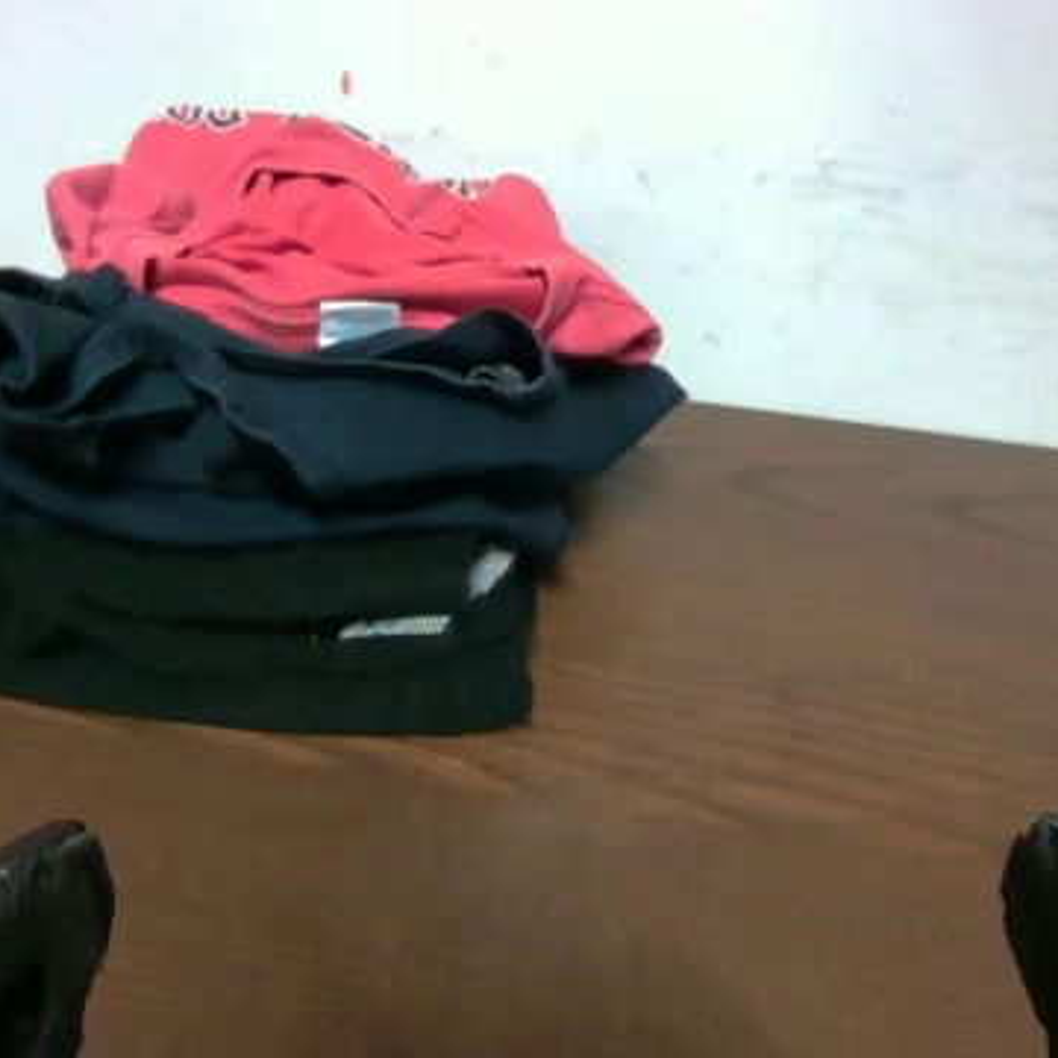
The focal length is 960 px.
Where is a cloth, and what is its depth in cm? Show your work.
Position in the image: (257, 216)
Edge pixels: (52, 212), (587, 259)
Span in the image = √((587 − 52)² + (259 − 212)²) = 537 px
Physical span ≈ 22.3 cm
Distance from the camera = focal length × physical span ÷ span in the image = 960 × 22.3 ÷ 537 = 39.9 cm
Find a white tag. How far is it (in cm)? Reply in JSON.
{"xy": [351, 318], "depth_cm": 37.1}
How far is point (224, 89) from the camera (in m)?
0.553
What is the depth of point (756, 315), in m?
0.590
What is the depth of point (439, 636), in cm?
34.6
